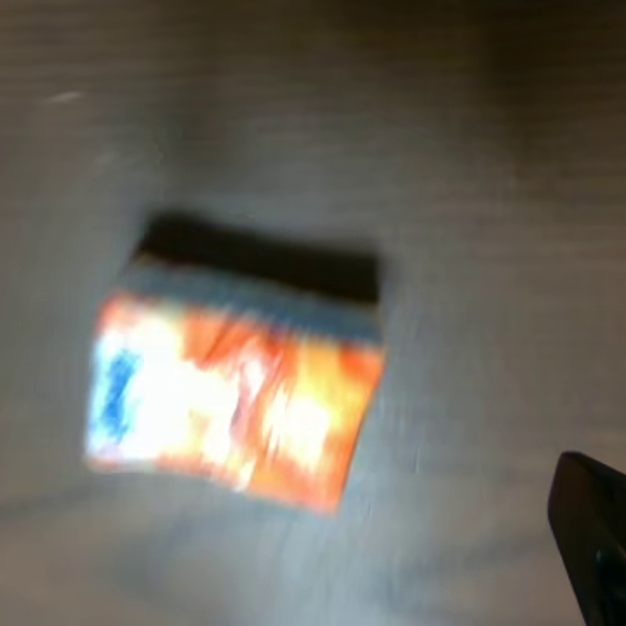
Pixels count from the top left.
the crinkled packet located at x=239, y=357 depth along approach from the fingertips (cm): 4
